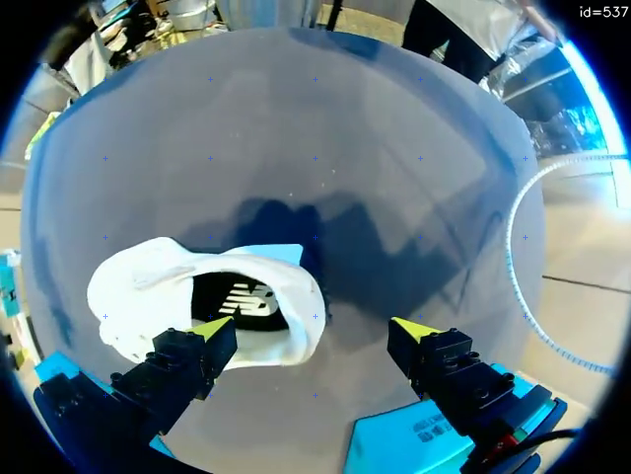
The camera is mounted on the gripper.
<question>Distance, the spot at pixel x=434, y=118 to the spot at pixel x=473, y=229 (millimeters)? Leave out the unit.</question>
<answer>182</answer>
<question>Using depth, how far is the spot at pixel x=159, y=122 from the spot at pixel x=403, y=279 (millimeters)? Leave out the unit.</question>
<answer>382</answer>
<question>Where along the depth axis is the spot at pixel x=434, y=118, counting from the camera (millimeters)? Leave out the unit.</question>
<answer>239</answer>
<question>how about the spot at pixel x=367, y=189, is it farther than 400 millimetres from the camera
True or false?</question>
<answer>false</answer>
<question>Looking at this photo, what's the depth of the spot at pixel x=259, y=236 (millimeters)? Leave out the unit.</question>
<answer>213</answer>
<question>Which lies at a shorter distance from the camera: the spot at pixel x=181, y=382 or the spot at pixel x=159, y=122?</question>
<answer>spot at pixel x=181, y=382</answer>
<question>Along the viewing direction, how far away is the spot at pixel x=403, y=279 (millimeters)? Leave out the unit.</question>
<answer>237</answer>
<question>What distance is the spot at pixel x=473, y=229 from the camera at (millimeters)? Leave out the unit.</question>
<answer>252</answer>
